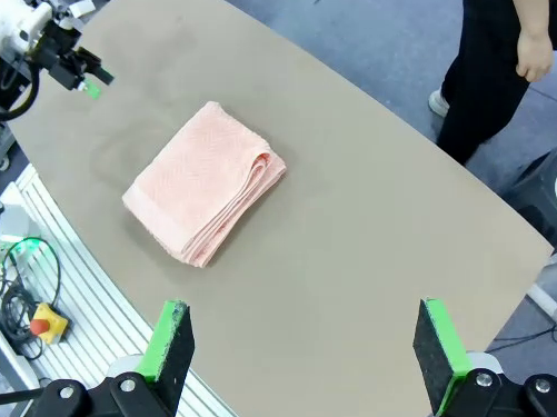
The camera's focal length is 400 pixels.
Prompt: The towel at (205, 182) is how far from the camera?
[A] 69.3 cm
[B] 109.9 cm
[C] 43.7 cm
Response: A

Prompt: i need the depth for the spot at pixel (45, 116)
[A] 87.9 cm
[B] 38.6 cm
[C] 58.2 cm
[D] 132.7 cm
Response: A

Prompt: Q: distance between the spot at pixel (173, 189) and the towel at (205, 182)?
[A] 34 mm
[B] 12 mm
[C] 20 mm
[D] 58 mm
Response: D

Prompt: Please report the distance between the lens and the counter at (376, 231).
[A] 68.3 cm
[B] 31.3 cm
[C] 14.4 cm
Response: A

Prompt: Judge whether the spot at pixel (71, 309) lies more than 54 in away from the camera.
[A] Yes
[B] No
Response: B

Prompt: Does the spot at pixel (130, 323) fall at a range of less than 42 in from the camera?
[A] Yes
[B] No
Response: A

